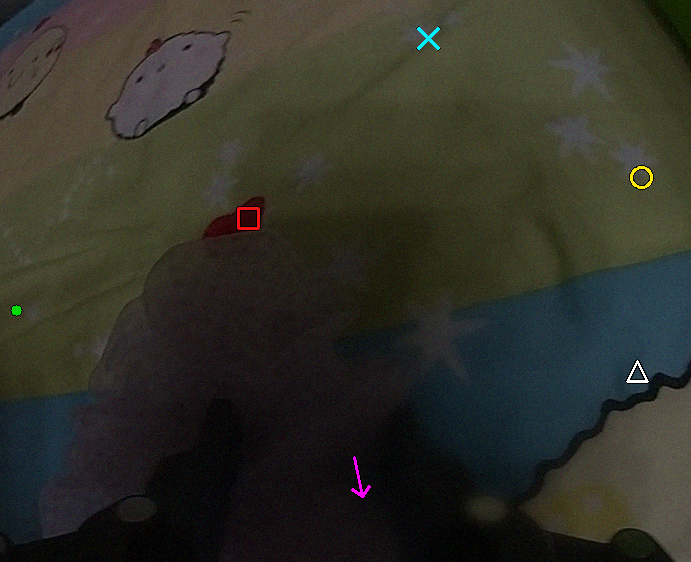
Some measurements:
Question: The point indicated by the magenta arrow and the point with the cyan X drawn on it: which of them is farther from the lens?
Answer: point with the cyan X drawn on it

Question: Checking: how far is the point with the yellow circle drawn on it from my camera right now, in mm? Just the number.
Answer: 129

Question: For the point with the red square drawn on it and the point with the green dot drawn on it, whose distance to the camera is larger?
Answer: point with the green dot drawn on it

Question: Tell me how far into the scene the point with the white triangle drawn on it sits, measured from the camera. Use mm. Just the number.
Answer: 114

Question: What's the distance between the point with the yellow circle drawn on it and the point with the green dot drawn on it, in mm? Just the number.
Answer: 249

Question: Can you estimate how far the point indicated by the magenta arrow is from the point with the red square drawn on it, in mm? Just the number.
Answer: 98

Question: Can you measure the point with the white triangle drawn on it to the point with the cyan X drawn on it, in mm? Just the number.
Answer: 134

